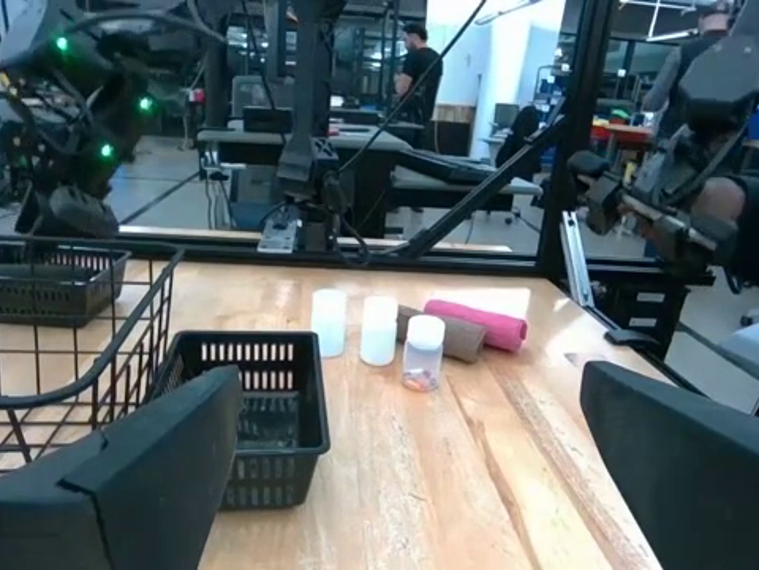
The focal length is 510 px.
Input: Does moving the gripper forward 0.8 m result in the fingertips stopping short of the brown roll seen at <465, 334>?
Output: no
Input: Horizontal direction for moving the small black slotted bin seen at <272, 433> to the pink roll seen at <505, 326>? (left/right)
Output: right
Input: Taking the small black slotted bin seen at <272, 433> as the fixed target, in which direction, right or left, must the brown roll seen at <465, 334> travel within the frame?
Output: left
